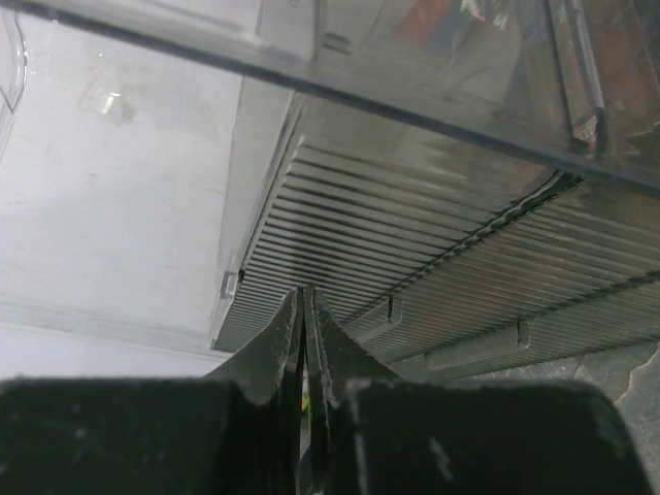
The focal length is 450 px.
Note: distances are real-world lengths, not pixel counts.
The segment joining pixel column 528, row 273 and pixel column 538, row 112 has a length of 54 millimetres.
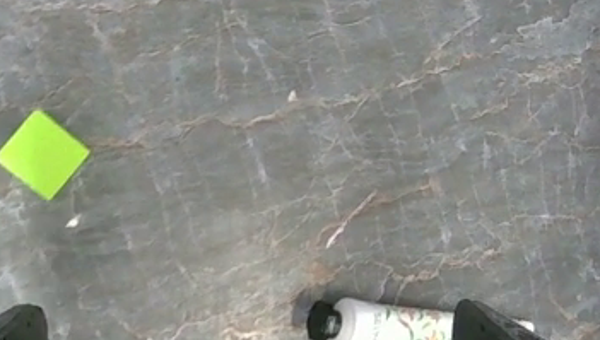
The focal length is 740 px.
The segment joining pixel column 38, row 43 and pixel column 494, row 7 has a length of 206 millimetres.
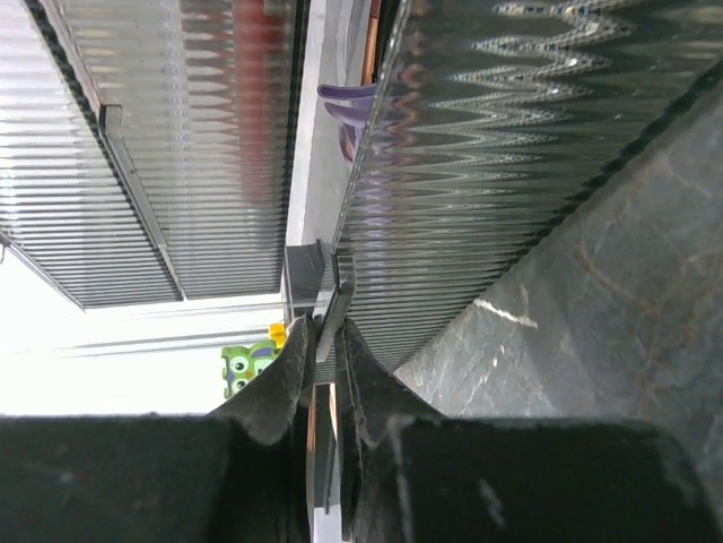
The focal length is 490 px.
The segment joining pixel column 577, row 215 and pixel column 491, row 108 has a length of 44 millimetres.
